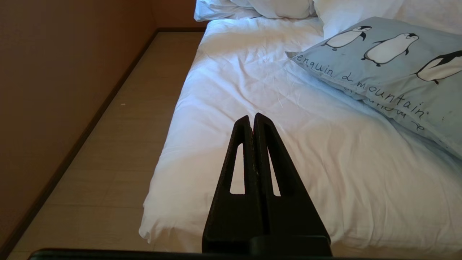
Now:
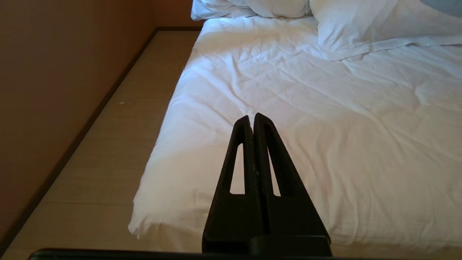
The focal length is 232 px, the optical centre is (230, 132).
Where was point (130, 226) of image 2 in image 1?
[140, 231]
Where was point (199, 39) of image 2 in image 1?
[203, 41]
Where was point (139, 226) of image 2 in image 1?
[151, 230]
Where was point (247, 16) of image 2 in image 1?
[251, 17]
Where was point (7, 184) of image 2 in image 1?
[10, 187]
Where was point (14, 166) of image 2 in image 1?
[17, 169]
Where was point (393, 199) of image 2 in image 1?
[408, 202]
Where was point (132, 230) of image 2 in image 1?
[142, 234]
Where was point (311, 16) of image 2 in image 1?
[315, 16]
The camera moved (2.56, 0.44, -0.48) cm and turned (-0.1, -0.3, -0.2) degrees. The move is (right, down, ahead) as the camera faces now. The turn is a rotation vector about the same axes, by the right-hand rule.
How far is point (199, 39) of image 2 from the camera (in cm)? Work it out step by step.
Match in image 1: (203, 41)
Lens distortion: small
Corrected for the turn = (203, 41) rotated by (0.1, 0.3, 0.2) degrees = (205, 40)
Disparity in x = 205 - 199 = 6 px, too small to triangulate
Estimated depth ≈ 96.1 cm
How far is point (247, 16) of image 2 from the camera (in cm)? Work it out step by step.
Match in image 1: (251, 17)
Lens distortion: small
Corrected for the turn = (251, 17) rotated by (0.1, 0.3, 0.2) degrees = (253, 17)
Disparity in x = 253 - 247 = 6 px, too small to triangulate
Estimated depth ≈ 106.9 cm
